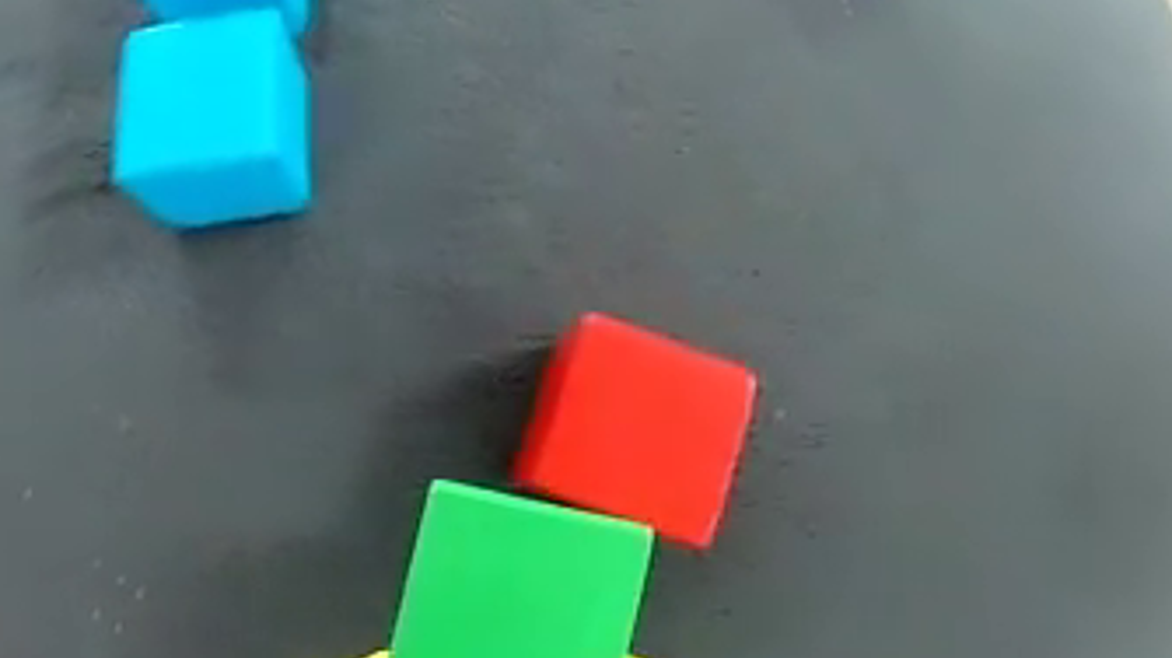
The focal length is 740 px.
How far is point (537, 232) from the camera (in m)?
0.145
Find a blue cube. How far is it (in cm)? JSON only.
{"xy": [211, 89], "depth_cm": 11.2}
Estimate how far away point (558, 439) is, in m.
0.112
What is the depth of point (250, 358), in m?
0.138
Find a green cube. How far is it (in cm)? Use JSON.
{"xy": [516, 621], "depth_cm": 9.0}
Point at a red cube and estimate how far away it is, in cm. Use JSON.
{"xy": [641, 421], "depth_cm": 11.4}
